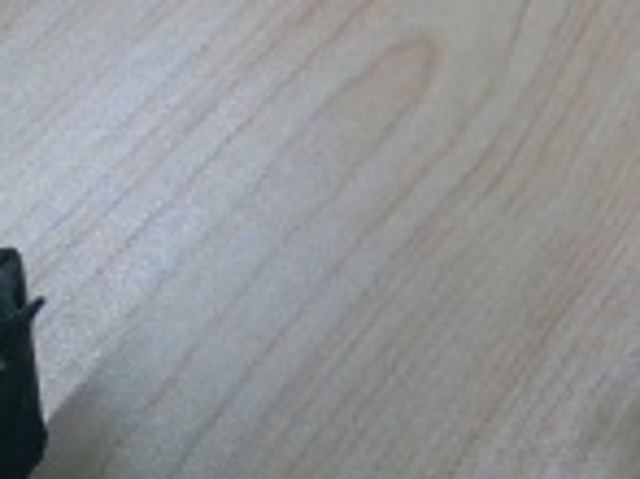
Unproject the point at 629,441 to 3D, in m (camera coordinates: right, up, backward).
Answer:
(0.038, -0.025, -0.113)

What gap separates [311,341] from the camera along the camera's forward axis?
11.7 cm

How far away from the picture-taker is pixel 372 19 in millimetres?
138

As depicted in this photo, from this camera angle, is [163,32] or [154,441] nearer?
[154,441]

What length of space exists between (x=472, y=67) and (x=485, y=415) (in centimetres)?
5.0

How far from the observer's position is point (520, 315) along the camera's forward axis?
0.389ft

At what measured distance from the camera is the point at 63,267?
12.1 centimetres

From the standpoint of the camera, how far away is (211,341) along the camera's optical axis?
11.7cm

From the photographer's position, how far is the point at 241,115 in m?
0.131

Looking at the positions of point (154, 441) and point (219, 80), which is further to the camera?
point (219, 80)

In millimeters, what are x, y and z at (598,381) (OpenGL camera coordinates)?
(34, -18, -115)

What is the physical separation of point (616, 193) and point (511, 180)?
0.014m

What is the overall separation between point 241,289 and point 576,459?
0.046m

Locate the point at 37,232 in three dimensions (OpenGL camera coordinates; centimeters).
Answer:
(-3.7, 0.1, -12.3)

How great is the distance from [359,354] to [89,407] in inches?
1.32

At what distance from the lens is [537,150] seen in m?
0.129

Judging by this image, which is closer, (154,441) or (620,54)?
(154,441)

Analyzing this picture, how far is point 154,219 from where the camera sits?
0.407 feet

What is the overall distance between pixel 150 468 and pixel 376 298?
3.5 cm

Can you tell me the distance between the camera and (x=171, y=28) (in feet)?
0.451

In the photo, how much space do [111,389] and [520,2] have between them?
0.261ft
